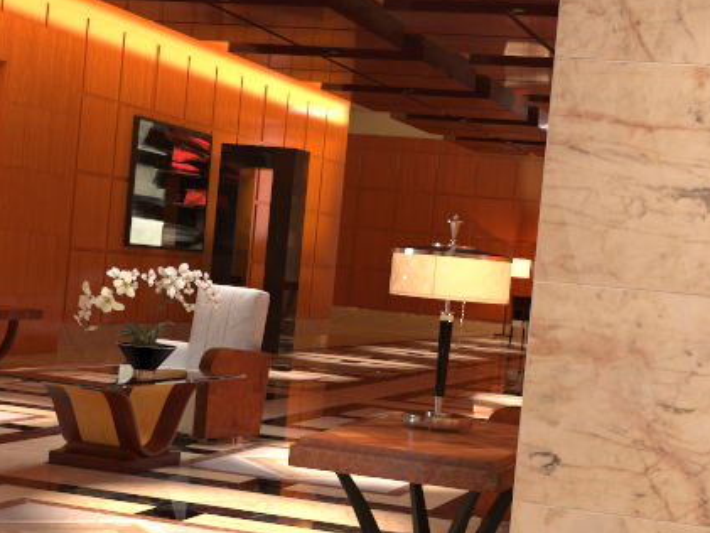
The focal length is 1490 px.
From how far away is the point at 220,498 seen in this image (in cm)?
724

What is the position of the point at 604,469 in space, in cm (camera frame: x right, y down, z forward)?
(66, 54, 393)

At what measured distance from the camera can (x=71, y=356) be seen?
1491 cm

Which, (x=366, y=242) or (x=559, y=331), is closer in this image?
(x=559, y=331)

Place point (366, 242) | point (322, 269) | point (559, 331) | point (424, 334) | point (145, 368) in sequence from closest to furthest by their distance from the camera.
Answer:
point (559, 331), point (145, 368), point (322, 269), point (424, 334), point (366, 242)

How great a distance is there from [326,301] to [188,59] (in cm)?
627

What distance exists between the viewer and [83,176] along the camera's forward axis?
15.7m

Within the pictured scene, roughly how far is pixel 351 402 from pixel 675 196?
8977 mm

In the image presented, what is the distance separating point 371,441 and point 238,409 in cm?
438

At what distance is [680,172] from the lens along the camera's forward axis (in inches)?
153

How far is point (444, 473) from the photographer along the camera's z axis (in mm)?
4808

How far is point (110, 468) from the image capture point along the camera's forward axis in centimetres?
777

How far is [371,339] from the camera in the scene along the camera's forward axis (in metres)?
23.2

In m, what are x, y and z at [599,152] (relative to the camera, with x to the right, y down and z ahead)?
(0.65, -0.30, 3.95)

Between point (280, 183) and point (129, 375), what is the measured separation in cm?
1041

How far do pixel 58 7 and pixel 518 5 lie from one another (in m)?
5.17

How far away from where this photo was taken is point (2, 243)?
14.1m

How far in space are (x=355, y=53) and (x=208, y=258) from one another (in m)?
4.38

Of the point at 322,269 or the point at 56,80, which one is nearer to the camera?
the point at 56,80

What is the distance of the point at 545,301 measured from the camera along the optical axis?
399cm

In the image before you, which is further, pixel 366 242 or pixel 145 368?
pixel 366 242

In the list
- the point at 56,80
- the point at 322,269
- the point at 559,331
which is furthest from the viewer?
the point at 322,269

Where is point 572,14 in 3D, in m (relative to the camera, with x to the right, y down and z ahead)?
(0.58, -0.67, 3.98)
